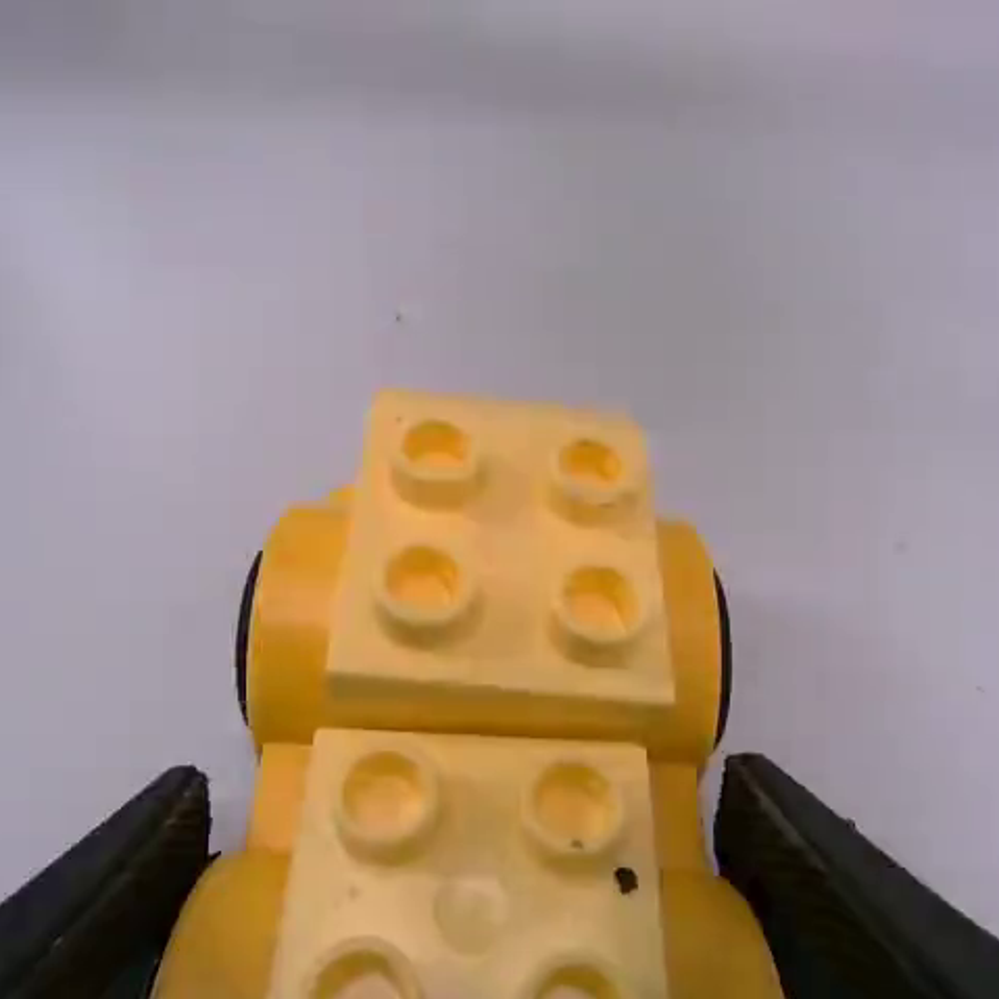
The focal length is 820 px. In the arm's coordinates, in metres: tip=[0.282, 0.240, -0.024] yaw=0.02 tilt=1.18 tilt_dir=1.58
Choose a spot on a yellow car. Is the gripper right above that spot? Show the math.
Yellow car: pixel (474, 793)
Spot straight below the gripper: (471, 809)
Gap right in the picture: about 0.000 m
Gap up in the picture: about -0.007 m
Picture right, in the arm's axes = (cos(yaw), sin(yaw)) = (cos(0.02), sin(0.02)) = (1.000, 0.020)
Picture up, in the arm's axes = (-sin(yaw), cos(yaw)) = (-0.020, 1.000)
Move = gap right * picture right + gap up * picture up = 0.000 * (1.000, 0.020) + (-0.007) * (-0.020, 1.000) = (0.000, -0.007) m
Target = tip + move = (0.282, 0.240) + (0.000, -0.007) = (0.282, 0.233) m
Distance to move = sqrt(0.000^2 + (-0.007)^2) = 0.007 m
Lined up (within 0.02 m)? 0.007 < 0.02, so yes
